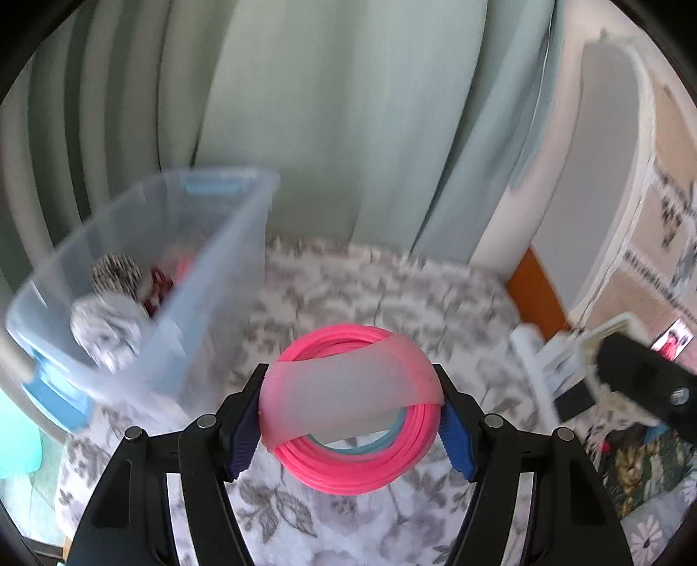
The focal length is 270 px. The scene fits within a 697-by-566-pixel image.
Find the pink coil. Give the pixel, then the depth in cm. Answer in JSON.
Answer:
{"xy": [354, 409], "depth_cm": 8.8}

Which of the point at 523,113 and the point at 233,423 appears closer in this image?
the point at 233,423

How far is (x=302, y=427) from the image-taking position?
0.289 ft

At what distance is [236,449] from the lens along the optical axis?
0.071 m

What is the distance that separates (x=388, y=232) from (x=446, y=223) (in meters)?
0.107

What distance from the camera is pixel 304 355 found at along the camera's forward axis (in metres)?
0.111

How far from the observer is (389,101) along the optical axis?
0.290 meters

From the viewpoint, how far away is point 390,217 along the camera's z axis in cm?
43.2

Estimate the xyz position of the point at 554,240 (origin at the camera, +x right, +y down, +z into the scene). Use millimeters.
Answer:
(348, -100, 347)

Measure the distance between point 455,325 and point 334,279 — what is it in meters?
0.195

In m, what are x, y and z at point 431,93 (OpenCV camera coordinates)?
(0.111, -0.272, 0.266)

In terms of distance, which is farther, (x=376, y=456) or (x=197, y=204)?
(x=197, y=204)

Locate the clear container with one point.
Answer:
(144, 278)

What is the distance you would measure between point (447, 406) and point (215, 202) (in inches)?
14.62

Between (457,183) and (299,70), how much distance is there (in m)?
0.291

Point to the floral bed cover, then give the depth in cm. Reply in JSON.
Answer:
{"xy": [383, 287], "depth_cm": 41.1}

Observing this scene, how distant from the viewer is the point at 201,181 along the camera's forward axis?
0.306m

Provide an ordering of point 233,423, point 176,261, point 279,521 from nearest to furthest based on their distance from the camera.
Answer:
point 233,423
point 279,521
point 176,261

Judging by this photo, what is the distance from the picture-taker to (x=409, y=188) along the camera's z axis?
38.7cm

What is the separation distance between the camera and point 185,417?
166 millimetres
